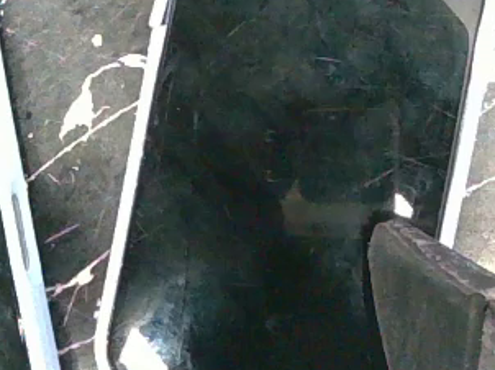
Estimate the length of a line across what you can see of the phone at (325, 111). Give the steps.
Actual size ≈ 7.5 cm
Opposite edges: (146, 77), (473, 139)
Size in pixels = sqrt((473 - 146)^2 + (139 - 77)^2) = 333 px
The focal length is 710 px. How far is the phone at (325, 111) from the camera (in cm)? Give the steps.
Depth = focal length * actual size / size in pixels = 710 * 7.5 / 333 = 16.0 cm
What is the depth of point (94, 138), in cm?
18.1
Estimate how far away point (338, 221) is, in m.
0.16
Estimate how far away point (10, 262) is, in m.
0.17
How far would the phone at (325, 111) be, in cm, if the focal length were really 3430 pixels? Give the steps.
Depth = focal length * actual size / size in pixels = 3430 * 7.5 / 333 = 77.3 cm
